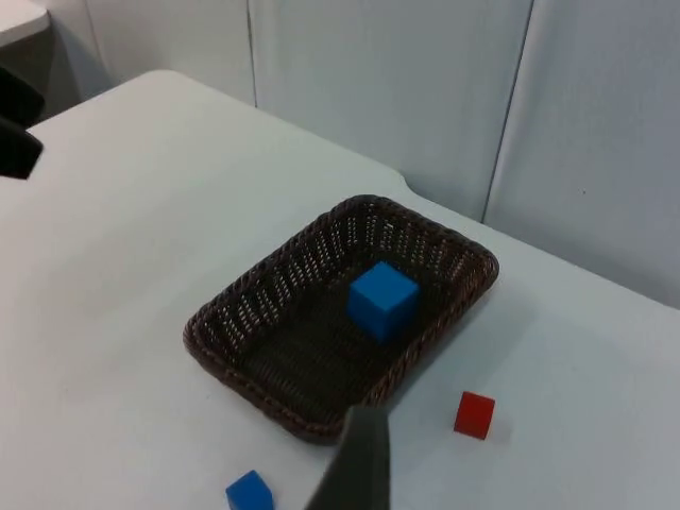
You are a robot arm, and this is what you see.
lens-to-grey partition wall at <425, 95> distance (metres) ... 0.79
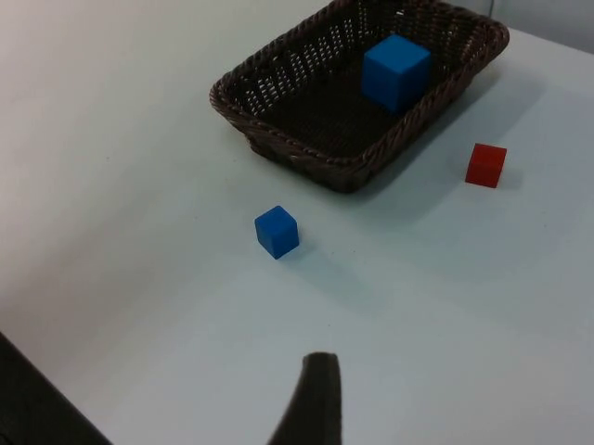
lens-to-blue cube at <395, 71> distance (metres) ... 0.57
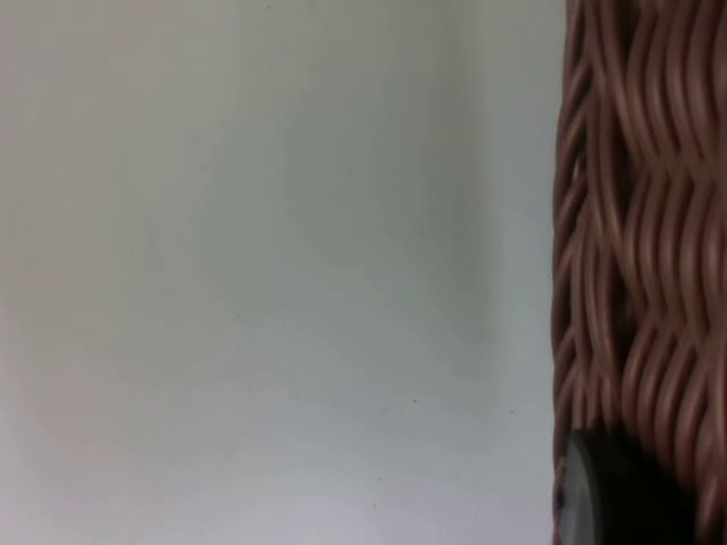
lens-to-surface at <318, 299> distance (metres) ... 0.31
